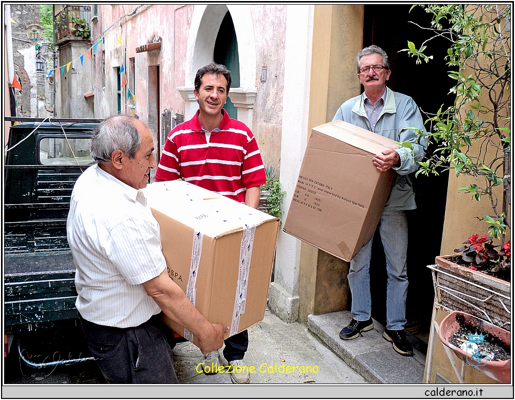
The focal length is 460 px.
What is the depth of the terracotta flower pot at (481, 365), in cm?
176.0
